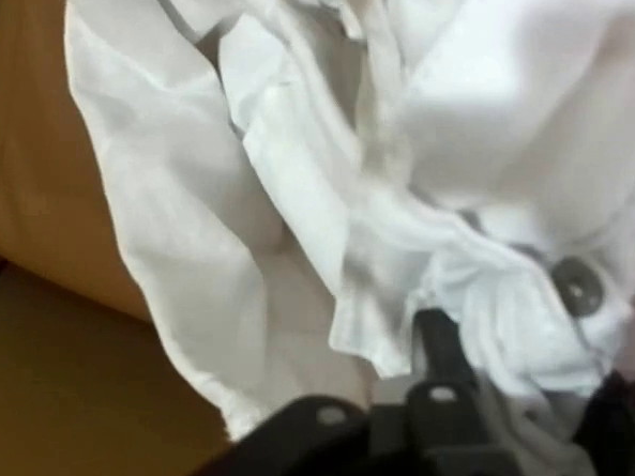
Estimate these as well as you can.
i need the depth for point (82, 398) -> Approx. 20.1 in.
i need the depth for point (29, 371) -> Approx. 20.3 in.
i need the depth for point (512, 461) -> Approx. 3.9 in.
i need the depth for point (579, 463) -> Approx. 5.3 in.
i need the depth for point (333, 418) -> Approx. 4.6 in.
i need the depth for point (61, 198) -> Approx. 19.5 in.
